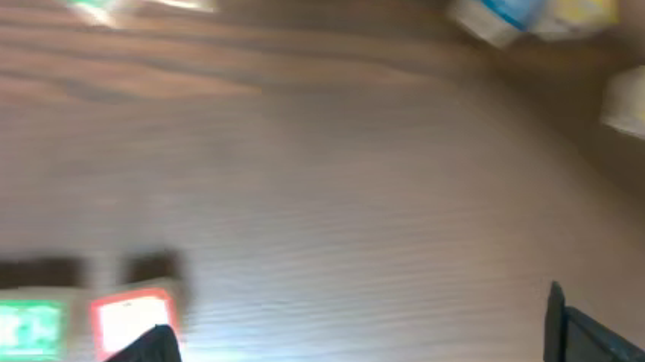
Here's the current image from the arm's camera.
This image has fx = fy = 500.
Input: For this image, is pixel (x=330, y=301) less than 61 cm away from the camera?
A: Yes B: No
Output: A: Yes
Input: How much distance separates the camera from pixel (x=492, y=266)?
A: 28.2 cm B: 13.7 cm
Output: A: 28.2 cm
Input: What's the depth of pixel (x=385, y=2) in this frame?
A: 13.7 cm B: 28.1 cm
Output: B: 28.1 cm
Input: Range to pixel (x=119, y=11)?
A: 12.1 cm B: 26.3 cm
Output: B: 26.3 cm
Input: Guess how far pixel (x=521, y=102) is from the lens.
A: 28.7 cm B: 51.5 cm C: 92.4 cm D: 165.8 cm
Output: A: 28.7 cm
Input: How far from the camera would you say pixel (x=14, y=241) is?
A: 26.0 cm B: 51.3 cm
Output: A: 26.0 cm
